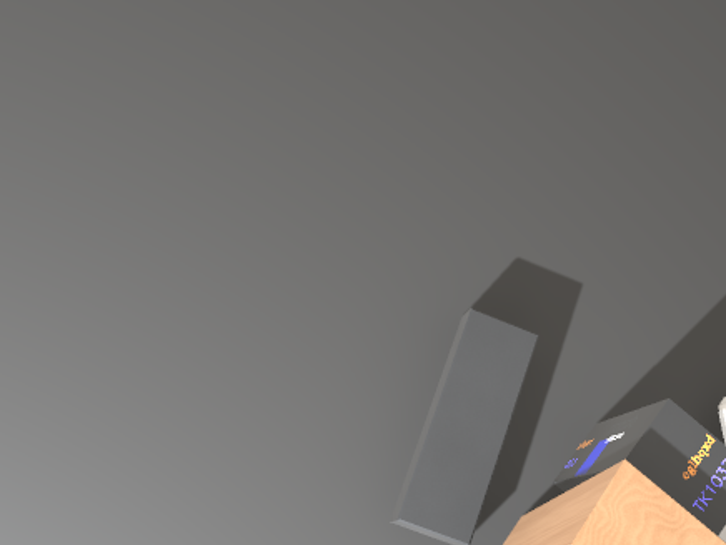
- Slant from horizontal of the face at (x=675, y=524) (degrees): 13 deg
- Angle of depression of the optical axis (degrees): 74 deg
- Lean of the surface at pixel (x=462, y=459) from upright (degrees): 90 deg
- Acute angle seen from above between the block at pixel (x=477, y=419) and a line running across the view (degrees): 70 deg
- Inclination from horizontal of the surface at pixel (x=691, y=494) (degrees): 0 deg
